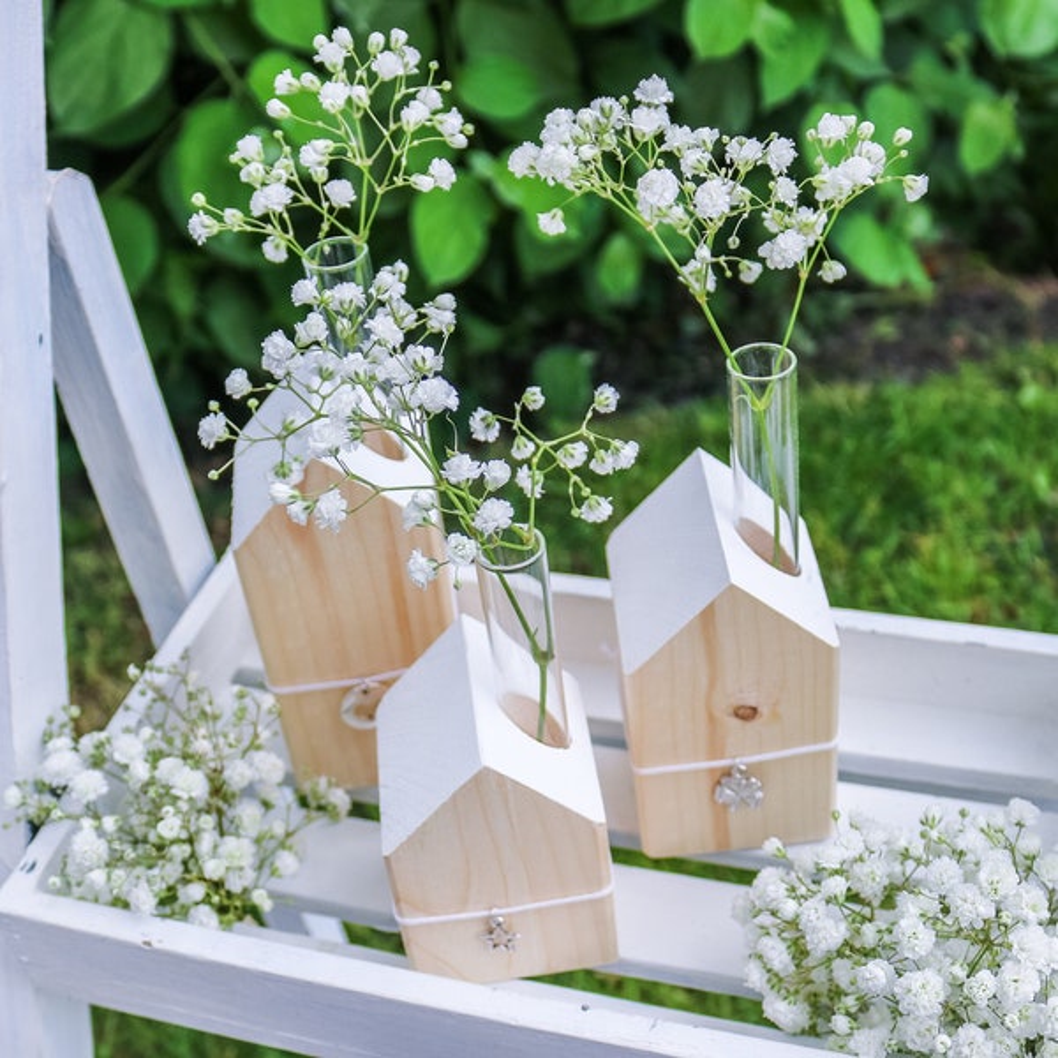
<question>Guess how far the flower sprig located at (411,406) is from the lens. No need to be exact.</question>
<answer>~719 millimeters</answer>
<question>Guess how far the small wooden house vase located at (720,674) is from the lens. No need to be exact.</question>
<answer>~785 millimeters</answer>
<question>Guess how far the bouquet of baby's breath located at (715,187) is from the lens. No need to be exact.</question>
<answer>~710 millimeters</answer>
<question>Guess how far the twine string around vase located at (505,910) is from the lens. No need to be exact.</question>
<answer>~780 millimeters</answer>
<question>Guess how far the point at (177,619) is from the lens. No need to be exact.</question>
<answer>~943 millimeters</answer>
